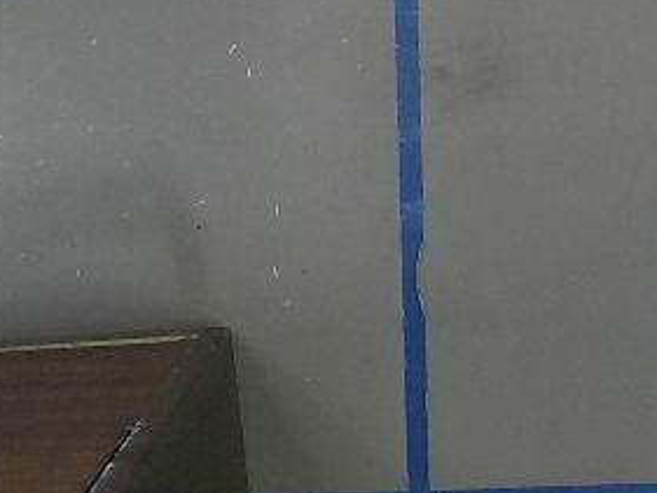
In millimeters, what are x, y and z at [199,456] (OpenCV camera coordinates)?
(-48, 79, 412)

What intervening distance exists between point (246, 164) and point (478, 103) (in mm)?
101

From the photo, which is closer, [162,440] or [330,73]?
[162,440]

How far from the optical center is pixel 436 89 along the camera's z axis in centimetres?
45.2

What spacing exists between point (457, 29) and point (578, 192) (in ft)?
0.28

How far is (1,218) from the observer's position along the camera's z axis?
47.7 centimetres

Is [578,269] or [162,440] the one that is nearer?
[162,440]

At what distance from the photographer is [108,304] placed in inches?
18.95

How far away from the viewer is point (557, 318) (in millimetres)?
468

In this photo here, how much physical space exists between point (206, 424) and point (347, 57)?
159 millimetres

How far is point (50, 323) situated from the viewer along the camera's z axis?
485 mm

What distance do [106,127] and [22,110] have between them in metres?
0.04

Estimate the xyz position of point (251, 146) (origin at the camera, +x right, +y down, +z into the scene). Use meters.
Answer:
(-0.032, -0.042, 0.462)

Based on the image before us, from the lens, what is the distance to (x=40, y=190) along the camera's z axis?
1.552 feet

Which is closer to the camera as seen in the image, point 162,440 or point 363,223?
point 162,440

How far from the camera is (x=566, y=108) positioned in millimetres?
449

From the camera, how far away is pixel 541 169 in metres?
0.46

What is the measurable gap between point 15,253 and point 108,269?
0.133 ft

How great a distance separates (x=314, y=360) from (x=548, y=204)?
0.12 metres

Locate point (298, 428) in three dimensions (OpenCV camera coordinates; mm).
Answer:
(-13, 81, 487)

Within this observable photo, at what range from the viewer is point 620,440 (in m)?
0.48
